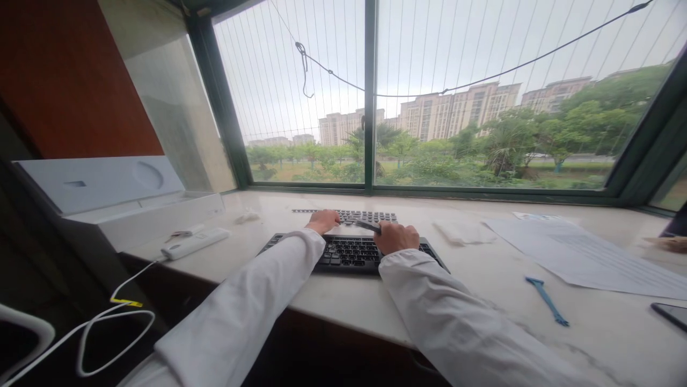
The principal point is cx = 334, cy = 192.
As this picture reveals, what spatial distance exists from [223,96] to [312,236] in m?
1.250

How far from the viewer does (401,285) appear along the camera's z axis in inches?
10.81

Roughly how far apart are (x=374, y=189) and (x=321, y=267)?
2.153ft

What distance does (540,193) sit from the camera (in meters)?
0.728

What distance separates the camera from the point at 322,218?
477 mm

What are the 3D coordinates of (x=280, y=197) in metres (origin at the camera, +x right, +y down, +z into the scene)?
(-0.317, 0.037, 0.974)

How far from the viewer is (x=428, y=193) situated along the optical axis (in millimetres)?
861

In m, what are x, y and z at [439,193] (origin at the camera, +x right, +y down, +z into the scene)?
(0.541, 0.008, 0.854)

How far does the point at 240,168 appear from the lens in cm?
119.6

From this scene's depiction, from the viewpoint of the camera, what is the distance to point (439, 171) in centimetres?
478.6

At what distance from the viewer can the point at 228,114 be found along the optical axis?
1042 millimetres

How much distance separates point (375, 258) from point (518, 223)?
0.512m

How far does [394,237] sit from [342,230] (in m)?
0.233

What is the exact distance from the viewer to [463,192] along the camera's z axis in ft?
2.654

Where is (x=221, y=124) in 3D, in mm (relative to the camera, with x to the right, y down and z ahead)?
(-740, -586, 1081)

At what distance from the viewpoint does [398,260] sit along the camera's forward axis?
0.967 ft
